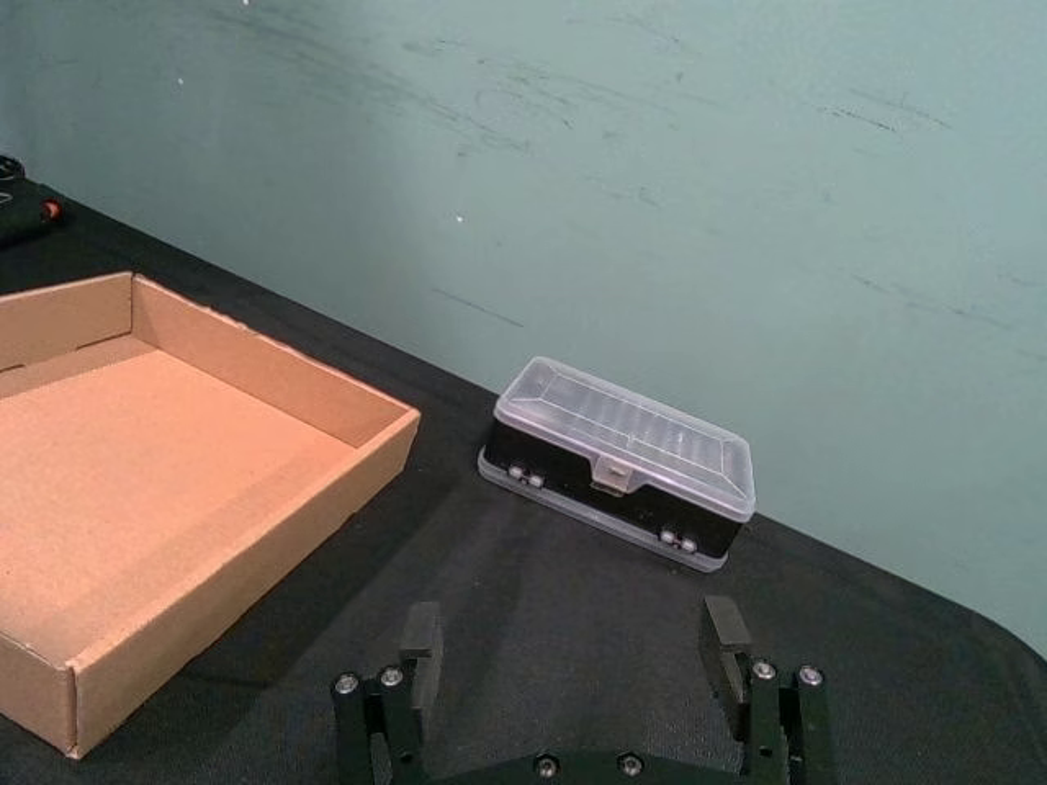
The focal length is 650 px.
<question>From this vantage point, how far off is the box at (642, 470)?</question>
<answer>It's about 35.4 centimeters away.</answer>
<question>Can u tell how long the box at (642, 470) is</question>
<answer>around 15.1 centimeters</answer>
